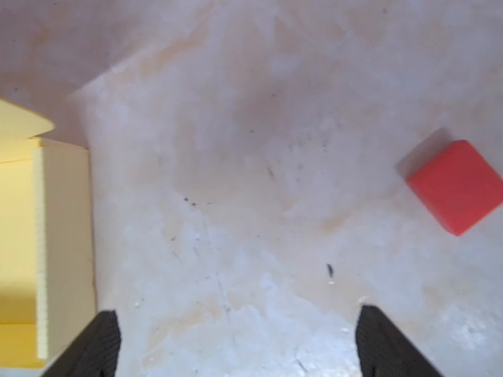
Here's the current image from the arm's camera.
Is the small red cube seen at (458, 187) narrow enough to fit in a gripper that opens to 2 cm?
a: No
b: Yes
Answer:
a: No
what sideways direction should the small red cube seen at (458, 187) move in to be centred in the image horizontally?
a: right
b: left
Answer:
b: left
